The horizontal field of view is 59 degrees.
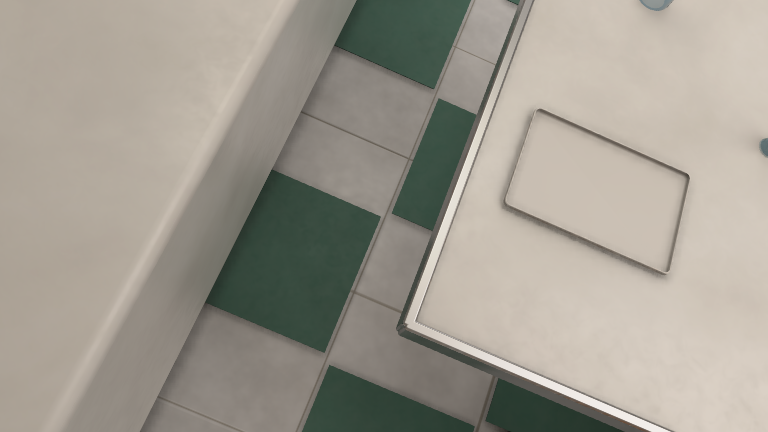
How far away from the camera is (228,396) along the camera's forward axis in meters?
1.739

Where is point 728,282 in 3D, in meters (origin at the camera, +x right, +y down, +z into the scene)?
(0.581, 0.112, 1.141)

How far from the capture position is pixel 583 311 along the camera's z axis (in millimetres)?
1075

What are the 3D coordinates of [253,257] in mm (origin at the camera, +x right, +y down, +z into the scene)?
(-359, 114, 1864)

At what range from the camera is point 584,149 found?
1.173m

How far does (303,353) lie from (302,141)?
62.5 centimetres

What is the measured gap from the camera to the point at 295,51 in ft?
4.947

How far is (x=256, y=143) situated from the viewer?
59.76 inches

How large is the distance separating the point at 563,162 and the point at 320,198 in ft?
3.085

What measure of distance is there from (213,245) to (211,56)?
597 millimetres

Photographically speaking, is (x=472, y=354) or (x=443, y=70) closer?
(x=472, y=354)

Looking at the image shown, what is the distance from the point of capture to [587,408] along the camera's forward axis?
102.5 centimetres

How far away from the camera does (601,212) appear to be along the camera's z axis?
1138mm

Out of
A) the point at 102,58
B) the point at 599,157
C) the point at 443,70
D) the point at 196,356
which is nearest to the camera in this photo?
the point at 102,58

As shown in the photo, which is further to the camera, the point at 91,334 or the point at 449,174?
the point at 449,174

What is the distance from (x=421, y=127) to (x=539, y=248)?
1070 millimetres

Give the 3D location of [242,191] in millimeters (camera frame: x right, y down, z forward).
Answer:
(-335, -58, 1602)

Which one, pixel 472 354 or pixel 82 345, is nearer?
pixel 82 345

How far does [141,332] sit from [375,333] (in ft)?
2.563

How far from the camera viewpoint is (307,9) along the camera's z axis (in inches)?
56.68

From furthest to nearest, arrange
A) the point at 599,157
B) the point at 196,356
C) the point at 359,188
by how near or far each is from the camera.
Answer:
the point at 359,188 > the point at 196,356 > the point at 599,157

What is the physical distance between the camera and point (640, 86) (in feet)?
4.085

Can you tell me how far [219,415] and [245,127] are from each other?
797 millimetres
